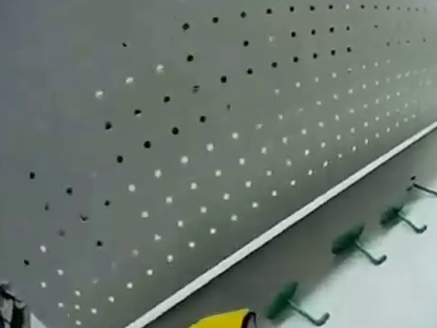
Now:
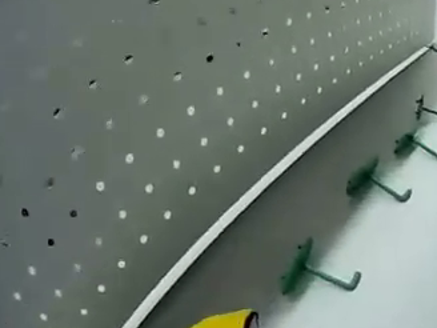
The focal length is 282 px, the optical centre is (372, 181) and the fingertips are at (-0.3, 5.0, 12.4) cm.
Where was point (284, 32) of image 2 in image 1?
[296, 116]
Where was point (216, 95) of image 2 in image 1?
[237, 163]
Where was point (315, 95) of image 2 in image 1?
[321, 168]
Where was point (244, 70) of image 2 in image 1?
[261, 146]
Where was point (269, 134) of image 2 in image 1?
[279, 196]
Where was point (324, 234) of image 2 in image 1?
[307, 281]
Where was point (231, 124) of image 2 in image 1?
[248, 186]
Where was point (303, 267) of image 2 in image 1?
[287, 302]
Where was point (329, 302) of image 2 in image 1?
out of view
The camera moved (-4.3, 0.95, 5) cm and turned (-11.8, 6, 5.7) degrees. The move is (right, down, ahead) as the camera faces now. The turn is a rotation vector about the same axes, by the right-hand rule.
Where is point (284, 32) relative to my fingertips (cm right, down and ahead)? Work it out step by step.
In image 1: (296, 116)
Lens distortion: too large to triangulate
Depth ≈ 19.7 cm
Right of the camera ≈ -7.1 cm
Down from the camera ≈ -12.0 cm
From the fingertips = (right, down, depth) − fingertips = (-7.1, -12.0, 19.7) − (-0.3, 5.0, 12.4) = (-6.8, -17.0, 7.3) cm
Would closing now pinch that exact spot? no
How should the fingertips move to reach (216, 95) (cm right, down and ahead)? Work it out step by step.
In image 1: (237, 163)
Lens distortion: too large to triangulate
Depth ≈ 16.7 cm
Right of the camera ≈ -10.8 cm
Down from the camera ≈ -5.9 cm
From the fingertips = (right, down, depth) − fingertips = (-10.8, -5.9, 16.7) − (-0.3, 5.0, 12.4) = (-10.5, -10.9, 4.3) cm
Would closing now pinch that exact spot? no
